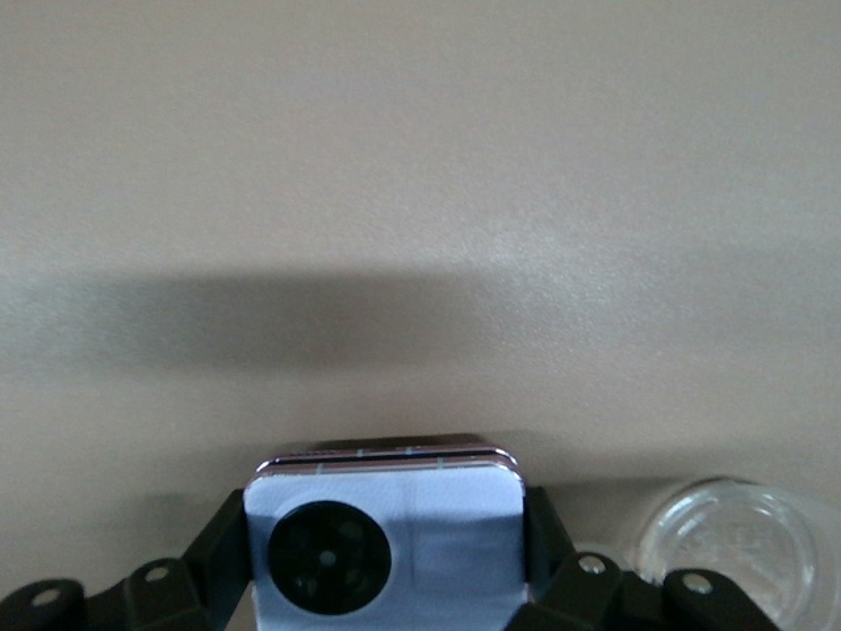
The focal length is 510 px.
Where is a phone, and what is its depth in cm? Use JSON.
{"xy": [372, 538], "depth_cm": 13.0}
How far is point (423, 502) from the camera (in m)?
0.131
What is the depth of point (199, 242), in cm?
14.6
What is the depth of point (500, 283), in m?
0.147
